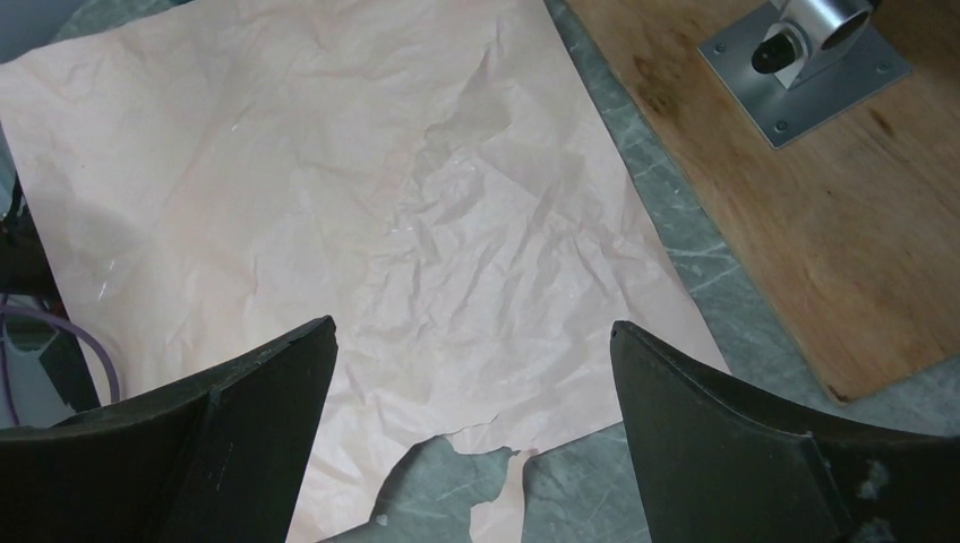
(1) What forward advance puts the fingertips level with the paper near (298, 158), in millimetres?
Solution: Still 297 millimetres.
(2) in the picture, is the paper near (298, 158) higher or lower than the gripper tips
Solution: The paper near (298, 158) is higher in the picture.
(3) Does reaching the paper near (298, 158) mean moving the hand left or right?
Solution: Going by the photo, left.
